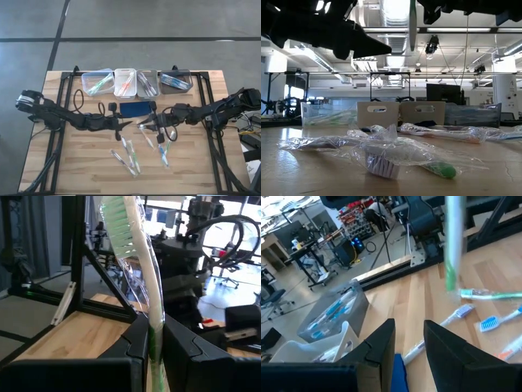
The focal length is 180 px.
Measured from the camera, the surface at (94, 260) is 569 millimetres away.
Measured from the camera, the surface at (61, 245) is 3467 millimetres away.
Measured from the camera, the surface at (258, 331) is 199 millimetres away.
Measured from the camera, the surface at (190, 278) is 202 millimetres away.
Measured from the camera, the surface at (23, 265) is 672 millimetres away.
